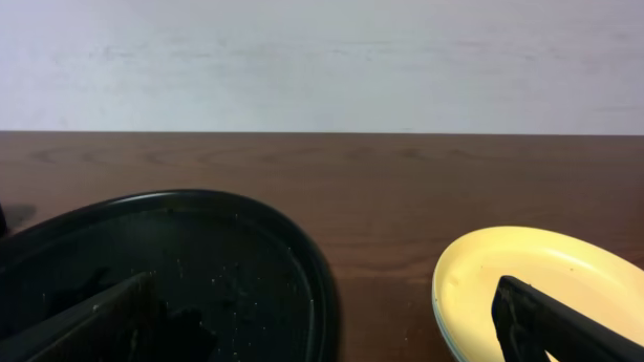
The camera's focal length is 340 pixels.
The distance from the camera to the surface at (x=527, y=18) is 50.8 cm.
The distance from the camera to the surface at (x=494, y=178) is 47.5 cm.
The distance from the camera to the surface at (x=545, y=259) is 32.3 cm.
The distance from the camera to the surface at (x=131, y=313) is 8.4 cm.
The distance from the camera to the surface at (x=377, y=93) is 57.5 cm.
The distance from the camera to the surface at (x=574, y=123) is 59.1 cm.
